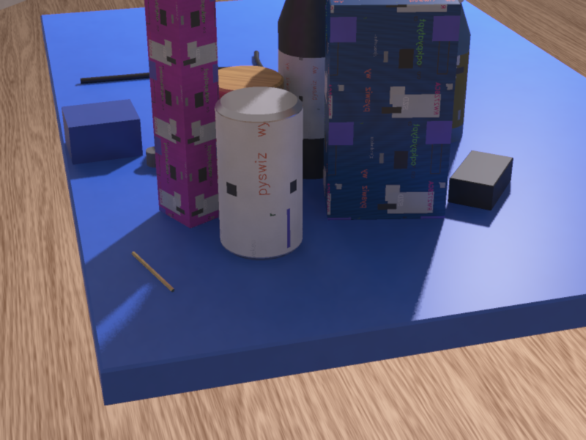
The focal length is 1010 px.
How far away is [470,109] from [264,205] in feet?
1.276

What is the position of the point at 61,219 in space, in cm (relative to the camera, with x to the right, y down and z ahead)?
(-60.0, -0.1, 260.5)

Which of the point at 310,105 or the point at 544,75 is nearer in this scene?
the point at 310,105

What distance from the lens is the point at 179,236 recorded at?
2.698 feet

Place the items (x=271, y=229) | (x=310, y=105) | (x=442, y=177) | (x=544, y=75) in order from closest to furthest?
(x=271, y=229)
(x=442, y=177)
(x=310, y=105)
(x=544, y=75)

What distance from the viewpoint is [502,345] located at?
6.888 ft

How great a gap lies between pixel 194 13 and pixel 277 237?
0.593ft

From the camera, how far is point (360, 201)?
83.9cm

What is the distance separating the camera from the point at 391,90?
79.4 cm

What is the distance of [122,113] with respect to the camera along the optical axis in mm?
961

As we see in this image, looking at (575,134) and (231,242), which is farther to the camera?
(575,134)

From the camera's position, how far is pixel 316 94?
2.888ft

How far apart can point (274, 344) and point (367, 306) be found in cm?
8.1

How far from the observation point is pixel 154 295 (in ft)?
2.433

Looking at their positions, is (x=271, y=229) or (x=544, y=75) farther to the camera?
(x=544, y=75)

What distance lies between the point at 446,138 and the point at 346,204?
0.099 m

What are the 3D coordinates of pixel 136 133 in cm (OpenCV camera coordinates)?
(-14.8, -8.2, 95.4)

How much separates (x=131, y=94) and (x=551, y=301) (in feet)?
1.848

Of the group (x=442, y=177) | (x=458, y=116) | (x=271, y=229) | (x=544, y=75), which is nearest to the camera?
(x=271, y=229)

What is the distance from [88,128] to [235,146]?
0.804ft

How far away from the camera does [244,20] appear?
1.364 m

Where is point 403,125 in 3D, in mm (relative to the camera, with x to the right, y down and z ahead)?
(89, -76, 808)

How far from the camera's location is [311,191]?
89.5 cm
